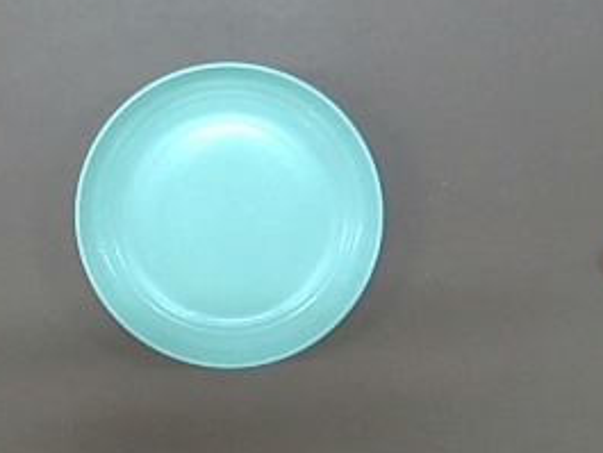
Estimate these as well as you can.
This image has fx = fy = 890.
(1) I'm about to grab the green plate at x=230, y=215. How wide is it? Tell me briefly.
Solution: It measures about 19.7 centimeters.
